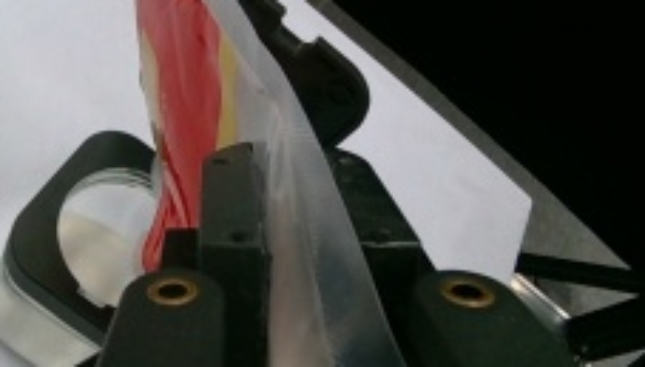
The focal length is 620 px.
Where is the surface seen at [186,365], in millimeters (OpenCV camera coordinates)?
(-14, 19, 62)

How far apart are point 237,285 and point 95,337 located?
138mm

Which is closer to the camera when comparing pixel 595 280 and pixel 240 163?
pixel 240 163

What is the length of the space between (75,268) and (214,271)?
8.85 inches

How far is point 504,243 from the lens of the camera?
472mm

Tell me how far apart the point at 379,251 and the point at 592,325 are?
1.543 meters

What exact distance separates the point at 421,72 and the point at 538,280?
0.622m

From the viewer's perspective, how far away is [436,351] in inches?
2.74

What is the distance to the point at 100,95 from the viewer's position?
0.333 metres

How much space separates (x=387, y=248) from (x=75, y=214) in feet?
0.801

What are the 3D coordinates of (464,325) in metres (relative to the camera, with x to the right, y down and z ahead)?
(0.015, 0.016, 0.071)

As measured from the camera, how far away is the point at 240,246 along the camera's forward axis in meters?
0.084

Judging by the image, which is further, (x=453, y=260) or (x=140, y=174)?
(x=453, y=260)

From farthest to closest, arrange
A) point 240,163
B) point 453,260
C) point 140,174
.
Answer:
point 453,260
point 140,174
point 240,163

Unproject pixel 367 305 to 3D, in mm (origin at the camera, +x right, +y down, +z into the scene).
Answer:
(5, 15, 79)

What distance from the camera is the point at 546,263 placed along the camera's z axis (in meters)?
1.476

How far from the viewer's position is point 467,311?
2.87 inches

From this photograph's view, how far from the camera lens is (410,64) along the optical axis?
1.268 meters

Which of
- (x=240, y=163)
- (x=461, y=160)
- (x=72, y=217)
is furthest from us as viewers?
(x=461, y=160)

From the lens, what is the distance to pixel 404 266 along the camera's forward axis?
0.088m

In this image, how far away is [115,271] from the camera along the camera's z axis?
292mm
